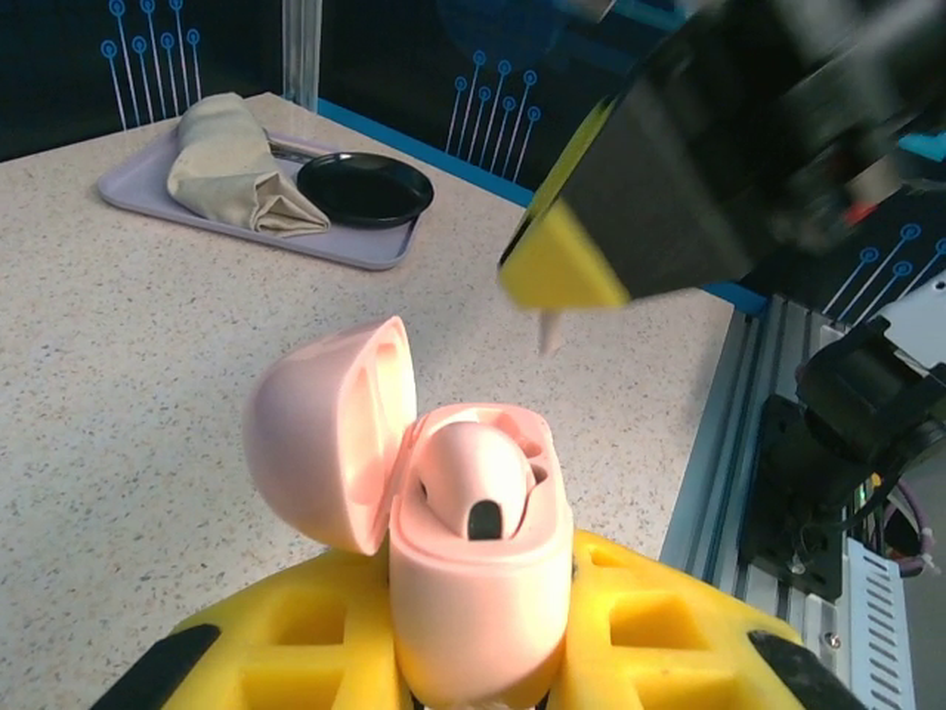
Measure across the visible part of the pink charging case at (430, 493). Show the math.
Physical size: about 4.5 cm
Edges: (313, 341), (558, 659)
Apparent size = sqrt((558 - 313)^2 + (659 - 341)^2) = 401 px
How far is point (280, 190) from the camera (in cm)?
54.7
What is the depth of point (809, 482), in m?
0.434
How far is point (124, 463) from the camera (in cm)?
36.0
